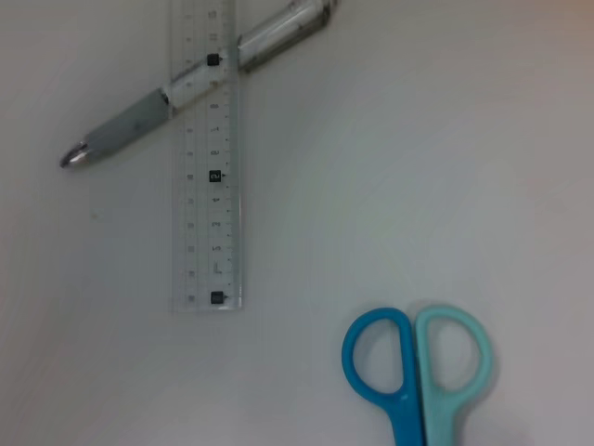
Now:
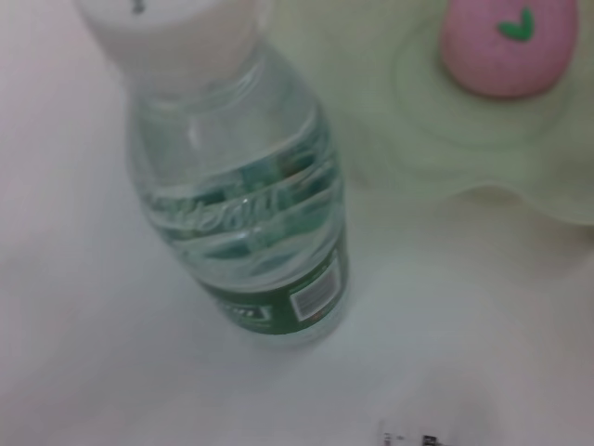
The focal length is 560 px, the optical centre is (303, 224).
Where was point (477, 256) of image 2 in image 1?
out of view
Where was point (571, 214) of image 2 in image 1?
out of view
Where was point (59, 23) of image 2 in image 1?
out of view
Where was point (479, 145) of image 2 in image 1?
out of view
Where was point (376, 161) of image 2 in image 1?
out of view
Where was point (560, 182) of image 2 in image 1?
out of view
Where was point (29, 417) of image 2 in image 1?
out of view
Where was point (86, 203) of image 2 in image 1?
out of view
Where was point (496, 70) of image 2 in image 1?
out of view
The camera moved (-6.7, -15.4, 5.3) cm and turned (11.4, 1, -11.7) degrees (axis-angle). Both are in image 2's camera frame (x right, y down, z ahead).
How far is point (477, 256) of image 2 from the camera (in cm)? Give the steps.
Same point in image 1: out of view, so can't triangulate
Estimated depth ≈ 25.4 cm
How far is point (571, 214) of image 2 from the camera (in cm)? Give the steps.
Same point in image 1: out of view, so can't triangulate
Estimated depth ≈ 25.9 cm
